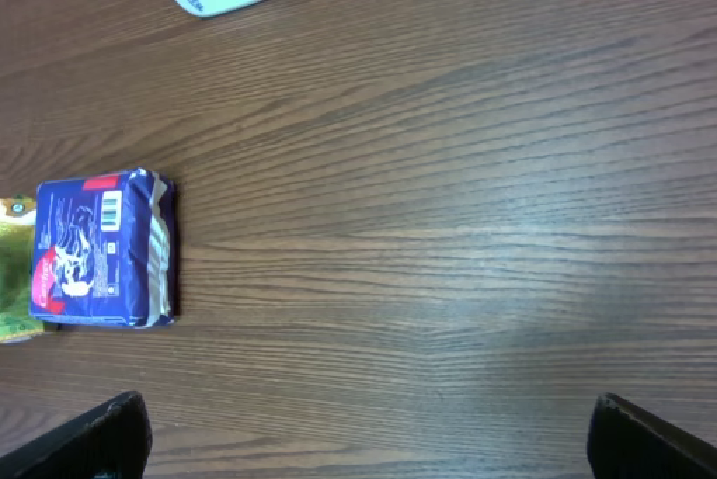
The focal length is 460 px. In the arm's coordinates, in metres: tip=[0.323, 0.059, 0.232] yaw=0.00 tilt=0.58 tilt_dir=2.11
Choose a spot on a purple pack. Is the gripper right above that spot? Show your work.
Purple pack: at (104, 276)
Where the gripper would land: (476, 320)
Gap right in the picture ≈ -0.295 m
Gap up in the picture ≈ 0.030 m
Picture right, in the arm's axes = (cos(yaw), sin(yaw)) = (cos(0.00), sin(0.00)) = (1.000, 0.000)
Picture up, in the arm's axes = (-sin(yaw), cos(yaw)) = (0.000, 1.000)
Move = gap right · picture right + gap up · picture up = -0.295 · (1.000, 0.000) + 0.030 · (0.000, 1.000) = (-0.295, 0.030) m
Goal = tip + move = (0.323, 0.059) + (-0.295, 0.030) = (0.028, 0.089) m
Length of the move = √((-0.295)² + 0.030²) = 0.297 m
Lined up (within 0.02 m)? 0.297 ≥ 0.02, so no
